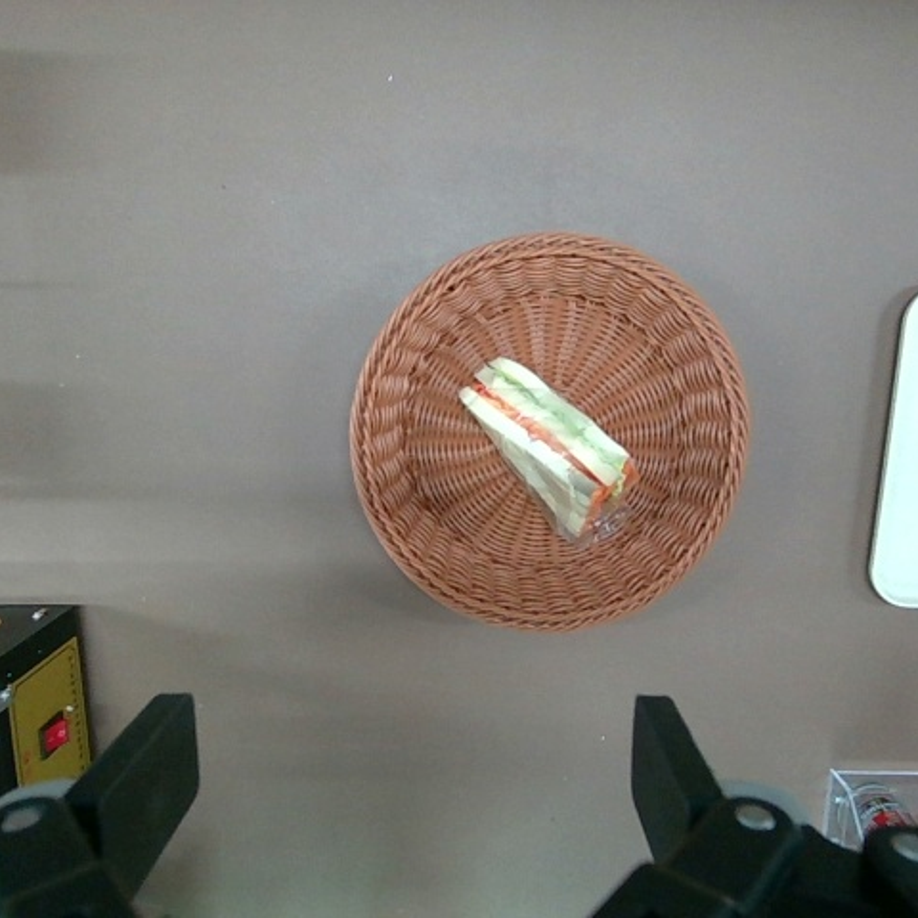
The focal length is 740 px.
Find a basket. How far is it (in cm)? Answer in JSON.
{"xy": [433, 555], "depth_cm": 57.2}
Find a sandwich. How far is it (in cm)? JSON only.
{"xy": [547, 450], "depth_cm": 49.5}
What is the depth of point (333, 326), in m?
0.582
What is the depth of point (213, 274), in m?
0.574
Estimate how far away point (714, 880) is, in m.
0.088
